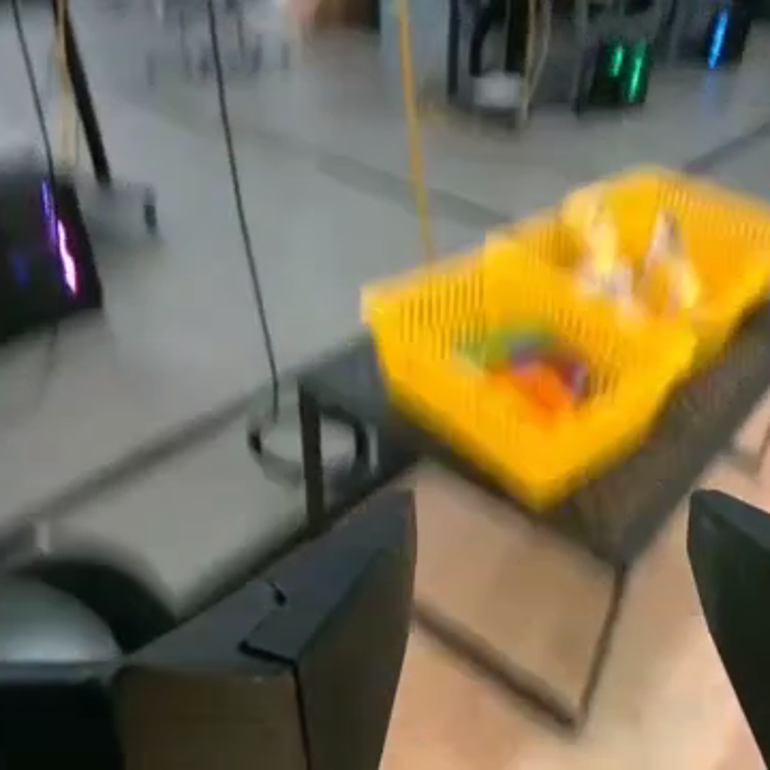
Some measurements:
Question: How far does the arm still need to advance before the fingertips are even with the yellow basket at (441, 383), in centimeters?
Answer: 23cm

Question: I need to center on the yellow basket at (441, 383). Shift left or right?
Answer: left

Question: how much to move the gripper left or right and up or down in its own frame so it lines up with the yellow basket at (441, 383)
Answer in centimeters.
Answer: left 4cm and down 6cm

